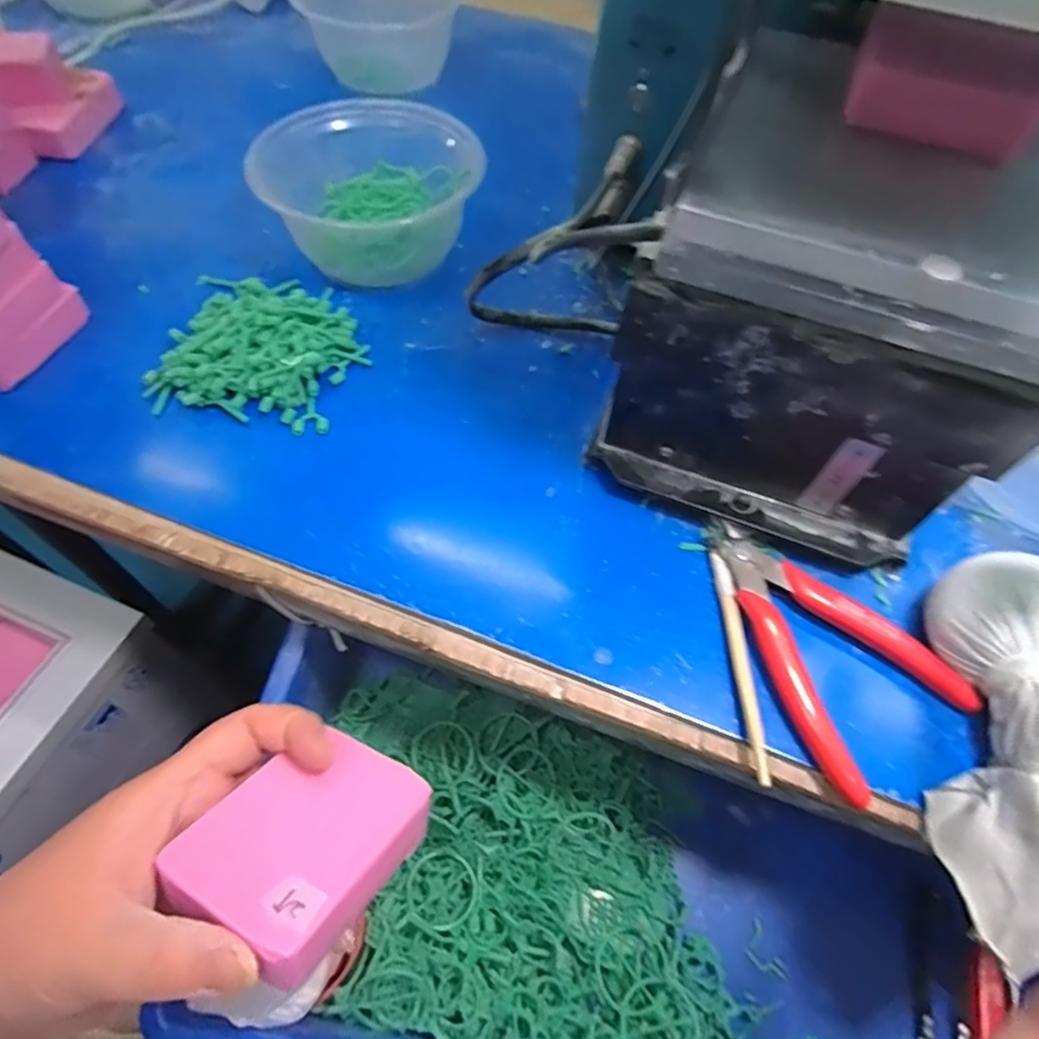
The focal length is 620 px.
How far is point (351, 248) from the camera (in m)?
0.364
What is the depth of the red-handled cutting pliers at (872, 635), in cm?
27.3
